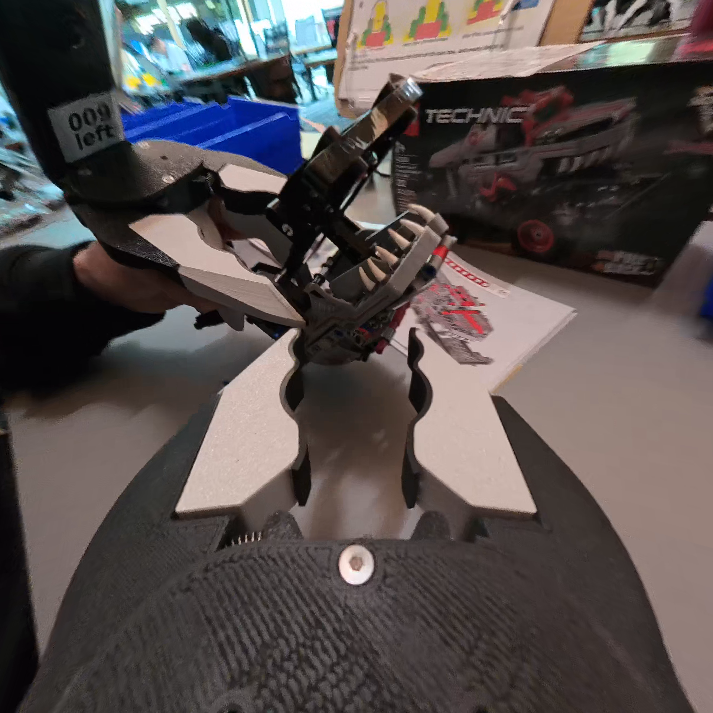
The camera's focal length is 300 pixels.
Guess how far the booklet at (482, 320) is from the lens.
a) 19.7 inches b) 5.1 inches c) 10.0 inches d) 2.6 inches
c)

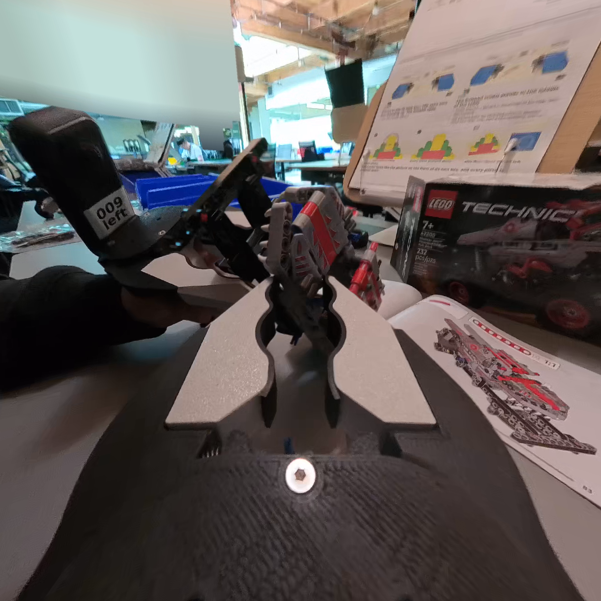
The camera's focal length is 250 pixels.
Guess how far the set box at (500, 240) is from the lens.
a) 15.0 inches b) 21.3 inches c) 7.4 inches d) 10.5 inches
d)

